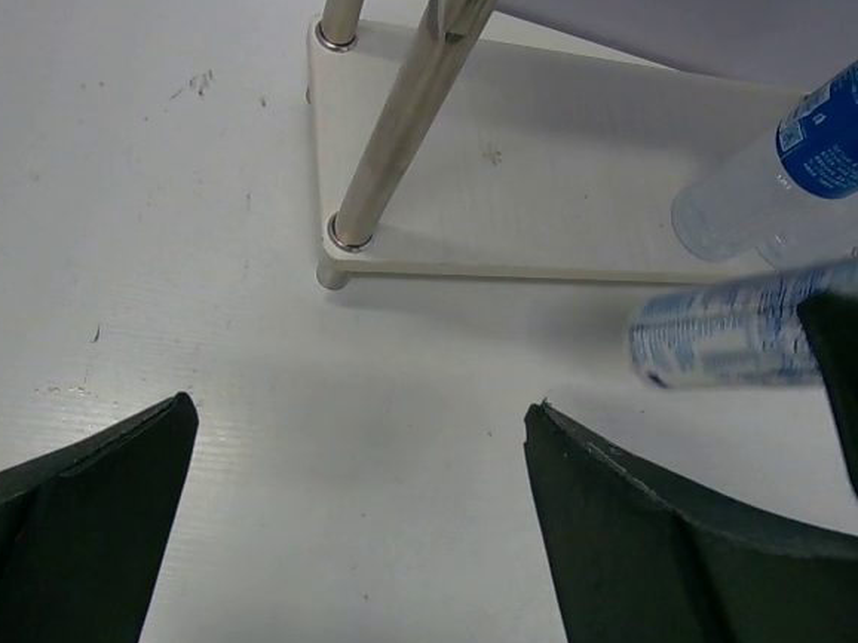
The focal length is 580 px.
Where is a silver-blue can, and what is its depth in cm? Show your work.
Position in the image: (731, 333)
Endpoints: (738, 279), (756, 383)
Span in pixels = sqrt((756 - 738)^2 + (383 - 279)^2) = 106 px
True span: about 4.8 cm
Depth = focal length * true span / span in pixels = 580 * 4.8 / 106 = 26.3 cm
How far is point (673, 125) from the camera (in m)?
0.48
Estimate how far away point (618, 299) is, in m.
0.49
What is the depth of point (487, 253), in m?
0.39
